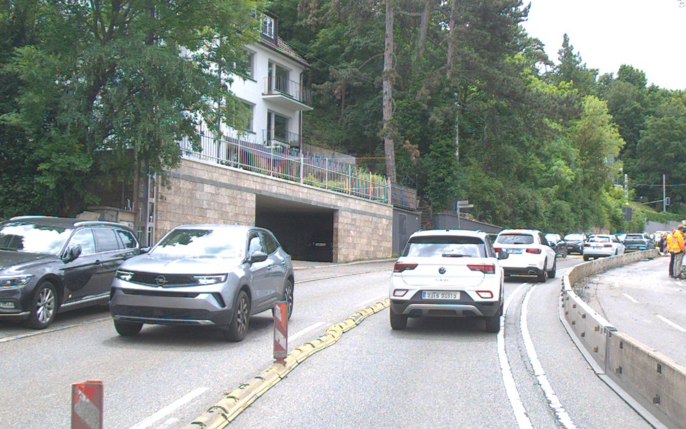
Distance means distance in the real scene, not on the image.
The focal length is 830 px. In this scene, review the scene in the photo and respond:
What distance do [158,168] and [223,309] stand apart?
10.2 metres

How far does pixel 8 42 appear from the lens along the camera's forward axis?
22169 millimetres

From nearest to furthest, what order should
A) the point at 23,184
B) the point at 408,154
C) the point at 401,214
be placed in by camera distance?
1. the point at 23,184
2. the point at 401,214
3. the point at 408,154

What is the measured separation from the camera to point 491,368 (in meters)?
9.53

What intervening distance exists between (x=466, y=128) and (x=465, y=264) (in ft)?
147

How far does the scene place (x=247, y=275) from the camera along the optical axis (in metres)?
11.6

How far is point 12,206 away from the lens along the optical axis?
2187 cm

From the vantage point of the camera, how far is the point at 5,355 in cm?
961

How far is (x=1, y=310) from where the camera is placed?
11.3 metres

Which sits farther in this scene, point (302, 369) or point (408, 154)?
point (408, 154)

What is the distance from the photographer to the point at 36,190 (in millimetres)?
21505

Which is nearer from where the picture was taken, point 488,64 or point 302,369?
point 302,369

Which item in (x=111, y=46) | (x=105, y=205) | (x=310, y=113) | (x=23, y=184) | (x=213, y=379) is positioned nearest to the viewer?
(x=213, y=379)

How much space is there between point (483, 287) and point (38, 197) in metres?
13.6

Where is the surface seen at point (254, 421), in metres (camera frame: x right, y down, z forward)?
(-0.72, 1.60, 6.75)

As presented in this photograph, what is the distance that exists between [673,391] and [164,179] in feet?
53.0

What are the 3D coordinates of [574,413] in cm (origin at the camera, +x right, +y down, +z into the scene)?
(201, 164, 704)

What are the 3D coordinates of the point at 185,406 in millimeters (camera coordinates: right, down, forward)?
(-1354, 1575, 7229)

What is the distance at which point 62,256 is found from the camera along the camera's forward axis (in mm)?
12375

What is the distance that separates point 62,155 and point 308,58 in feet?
126

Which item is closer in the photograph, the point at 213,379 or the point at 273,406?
the point at 273,406

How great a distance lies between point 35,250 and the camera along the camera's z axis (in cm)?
1244

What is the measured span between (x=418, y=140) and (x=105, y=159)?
3037 cm
